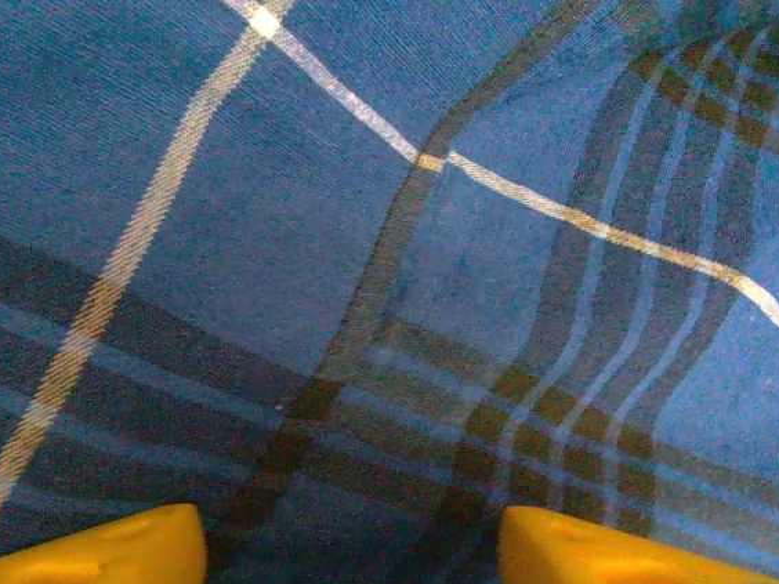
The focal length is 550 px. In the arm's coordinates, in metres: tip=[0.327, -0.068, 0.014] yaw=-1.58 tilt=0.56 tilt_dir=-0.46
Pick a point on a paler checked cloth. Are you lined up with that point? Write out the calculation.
Paler checked cloth: at (345, 345)
Spot straight below the gripper: (337, 522)
Error right in the picture: about 0.001 m
Error up in the picture: about 0.032 m
Picture right, in the arm's axes = (cos(yaw), sin(yaw)) = (cos(-1.58), sin(-1.58)) = (-0.009, -1.000)
Picture up, in the arm's axes = (-sin(yaw), cos(yaw)) = (1.000, -0.009)
Move = error right * picture right + error up * picture up = 0.001 * (-0.009, -1.000) + 0.032 * (1.000, -0.009) = (0.032, -0.001) m
New position = tip + move = (0.327, -0.068) + (0.032, -0.001) = (0.359, -0.069) m
Length of the move = sqrt(0.032^2 + (-0.001)^2) = 0.032 m
Lined up (within 0.02 m)? 0.032 >= 0.02, so no
